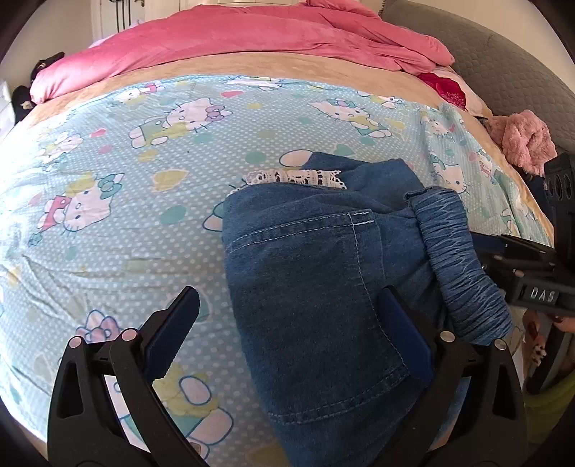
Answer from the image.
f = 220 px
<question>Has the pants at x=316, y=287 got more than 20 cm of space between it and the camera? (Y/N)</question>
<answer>N.</answer>
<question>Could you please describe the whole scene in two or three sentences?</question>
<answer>A crumpled blue denim garment lies on a bed covered with a light blue cartoon-print sheet, with two black gripper fingers reaching in from the bottom of the view. A pink cloth is spread along the far side, and a grey cushion or piece of upholstery is at the upper right. On the right edge, part of a black device with the word Nikon on it is visible near someone's fingers.</answer>
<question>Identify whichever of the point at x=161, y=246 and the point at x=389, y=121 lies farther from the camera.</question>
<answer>The point at x=389, y=121.</answer>
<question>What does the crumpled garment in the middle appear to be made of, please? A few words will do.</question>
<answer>Blue denim fabric</answer>
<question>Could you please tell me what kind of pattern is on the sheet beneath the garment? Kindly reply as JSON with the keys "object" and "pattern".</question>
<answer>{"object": "sheet", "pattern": "cartoon characters with scattered coloured spots"}</answer>
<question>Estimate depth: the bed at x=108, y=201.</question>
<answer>About 15.8 cm.</answer>
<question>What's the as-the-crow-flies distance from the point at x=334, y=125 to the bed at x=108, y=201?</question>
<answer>About 27.7 cm.</answer>
